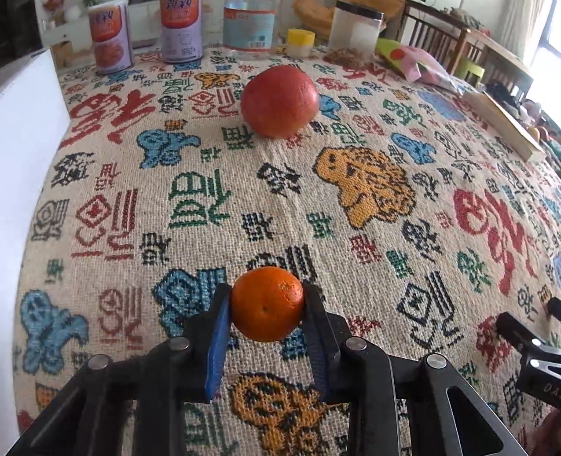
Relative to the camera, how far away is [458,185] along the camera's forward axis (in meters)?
0.24

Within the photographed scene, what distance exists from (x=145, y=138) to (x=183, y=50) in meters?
0.20

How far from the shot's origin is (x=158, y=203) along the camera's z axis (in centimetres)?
18.0

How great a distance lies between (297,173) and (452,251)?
0.14m

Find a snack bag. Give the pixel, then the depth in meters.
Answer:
[413, 61], 0.382 meters

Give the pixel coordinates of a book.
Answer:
(506, 125)

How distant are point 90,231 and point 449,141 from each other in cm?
40.5

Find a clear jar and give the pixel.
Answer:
(253, 17)

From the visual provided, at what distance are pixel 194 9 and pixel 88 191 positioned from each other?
0.972ft

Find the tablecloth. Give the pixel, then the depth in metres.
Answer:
[224,204], 0.188 metres

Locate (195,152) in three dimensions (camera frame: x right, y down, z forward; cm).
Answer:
(-7.2, -6.4, 21.7)

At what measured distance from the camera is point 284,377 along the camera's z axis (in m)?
0.13

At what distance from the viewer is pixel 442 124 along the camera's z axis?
0.33m

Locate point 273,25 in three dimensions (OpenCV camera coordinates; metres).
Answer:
(-0.005, -0.306, 0.329)

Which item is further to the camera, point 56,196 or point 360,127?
point 360,127

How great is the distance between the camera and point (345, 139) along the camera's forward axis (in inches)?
10.10

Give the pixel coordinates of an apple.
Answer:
[280,101]

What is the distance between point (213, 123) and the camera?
0.24 m

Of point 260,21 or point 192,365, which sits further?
point 260,21

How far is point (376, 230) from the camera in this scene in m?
0.19

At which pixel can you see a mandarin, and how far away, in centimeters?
[267,304], 10.2 centimeters

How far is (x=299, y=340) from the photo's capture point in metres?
0.14

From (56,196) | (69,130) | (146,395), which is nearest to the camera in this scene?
(146,395)
